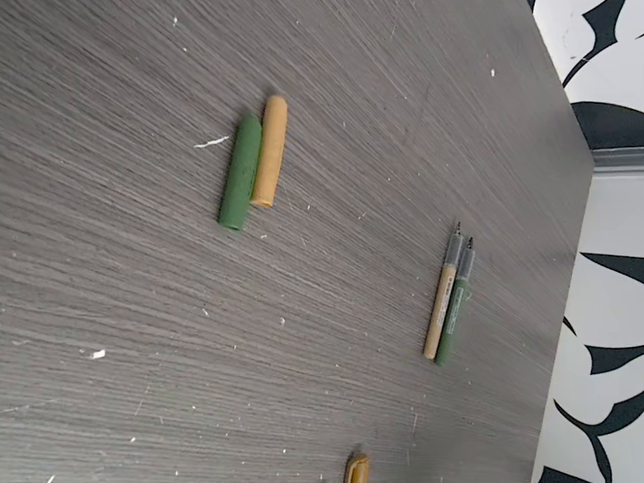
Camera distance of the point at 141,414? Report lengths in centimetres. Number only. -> 23.9
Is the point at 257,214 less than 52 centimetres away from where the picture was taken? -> yes
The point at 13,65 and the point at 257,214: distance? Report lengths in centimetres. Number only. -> 14.1
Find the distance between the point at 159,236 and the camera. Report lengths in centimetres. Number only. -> 24.3
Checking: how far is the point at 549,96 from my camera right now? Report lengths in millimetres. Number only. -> 656
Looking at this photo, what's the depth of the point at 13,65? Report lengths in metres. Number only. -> 0.190
